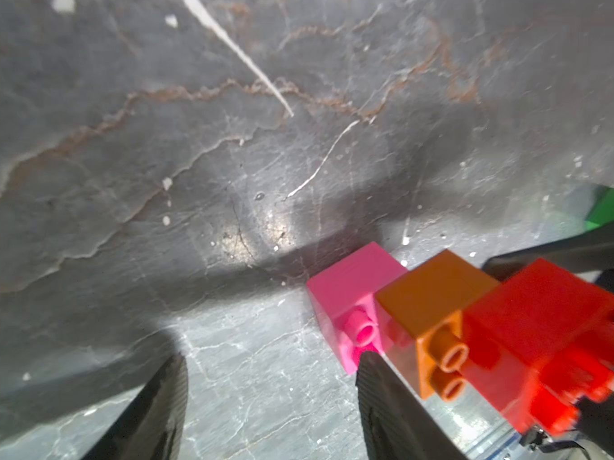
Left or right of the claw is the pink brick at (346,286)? right
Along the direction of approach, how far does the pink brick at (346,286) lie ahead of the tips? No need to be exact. approximately 0.02 m
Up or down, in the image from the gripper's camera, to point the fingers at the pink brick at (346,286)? up
